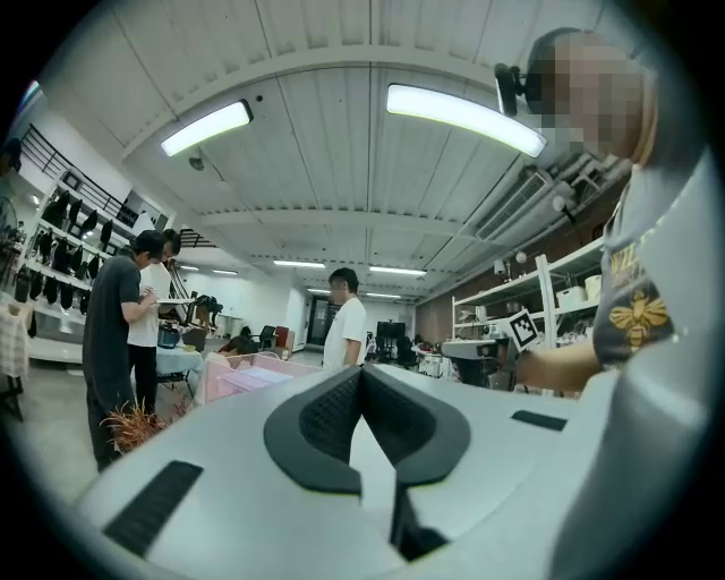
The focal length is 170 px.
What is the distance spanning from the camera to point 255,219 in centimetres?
238.2

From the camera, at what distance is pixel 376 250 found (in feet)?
11.38

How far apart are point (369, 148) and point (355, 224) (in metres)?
1.07

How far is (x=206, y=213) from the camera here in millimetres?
2398

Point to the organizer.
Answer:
(252,375)

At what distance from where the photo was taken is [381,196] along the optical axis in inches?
79.63

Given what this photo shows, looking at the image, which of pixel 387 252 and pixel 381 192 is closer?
pixel 381 192

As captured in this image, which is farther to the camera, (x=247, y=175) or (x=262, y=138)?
(x=247, y=175)

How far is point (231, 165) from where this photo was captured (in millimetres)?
1529

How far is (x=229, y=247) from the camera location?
3417mm

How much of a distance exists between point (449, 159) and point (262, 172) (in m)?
2.10

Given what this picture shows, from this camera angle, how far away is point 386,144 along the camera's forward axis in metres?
1.33

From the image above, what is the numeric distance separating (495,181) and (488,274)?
6.611 ft

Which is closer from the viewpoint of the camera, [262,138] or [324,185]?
[262,138]

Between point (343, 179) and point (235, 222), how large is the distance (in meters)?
1.99

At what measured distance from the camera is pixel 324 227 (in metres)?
2.81

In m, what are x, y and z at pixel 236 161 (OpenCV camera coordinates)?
(-1.452, -1.464, 1.473)

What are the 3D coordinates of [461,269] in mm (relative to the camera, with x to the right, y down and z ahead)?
(2458, -412, 3785)
